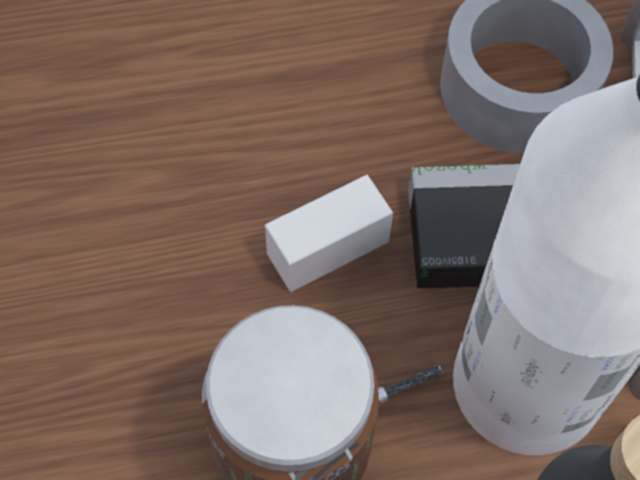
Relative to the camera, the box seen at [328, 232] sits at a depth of 64.7 cm.
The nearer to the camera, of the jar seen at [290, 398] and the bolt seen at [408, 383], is the jar.
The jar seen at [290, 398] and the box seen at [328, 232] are 13.8 cm apart.
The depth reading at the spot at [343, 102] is 73.6 cm.
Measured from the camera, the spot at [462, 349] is 61.0 cm away.
